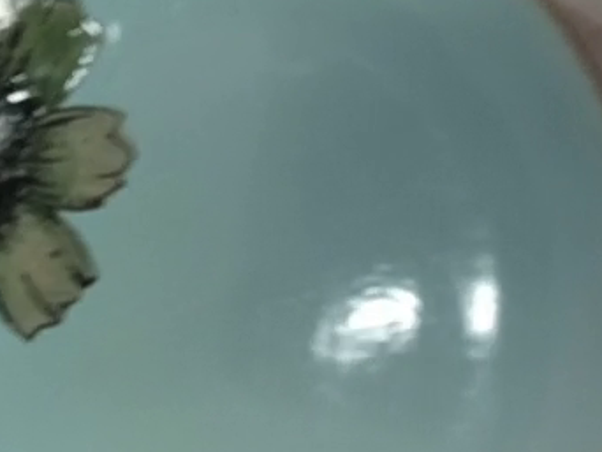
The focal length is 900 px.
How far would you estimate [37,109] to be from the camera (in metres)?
0.218

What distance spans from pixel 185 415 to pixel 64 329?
0.037 metres

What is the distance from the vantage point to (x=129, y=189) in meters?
0.208

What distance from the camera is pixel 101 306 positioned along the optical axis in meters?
0.208

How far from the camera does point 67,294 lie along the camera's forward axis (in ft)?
0.691

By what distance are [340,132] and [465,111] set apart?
29mm

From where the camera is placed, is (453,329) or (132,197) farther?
(132,197)

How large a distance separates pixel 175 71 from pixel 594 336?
11.1 cm

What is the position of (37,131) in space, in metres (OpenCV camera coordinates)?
(-0.065, -0.023, 0.217)

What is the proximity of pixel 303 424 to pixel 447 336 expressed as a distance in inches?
1.46

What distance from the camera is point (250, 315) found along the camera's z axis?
7.72 inches

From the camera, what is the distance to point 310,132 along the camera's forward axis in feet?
0.636

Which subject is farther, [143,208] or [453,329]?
[143,208]

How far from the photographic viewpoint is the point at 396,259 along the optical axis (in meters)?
0.186

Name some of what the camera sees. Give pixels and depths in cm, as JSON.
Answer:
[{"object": "pale teal glazed plate", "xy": [298, 294], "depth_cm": 19.3}]

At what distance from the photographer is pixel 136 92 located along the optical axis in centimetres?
21.0

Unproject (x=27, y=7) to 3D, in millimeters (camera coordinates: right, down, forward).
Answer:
(-68, -54, 215)
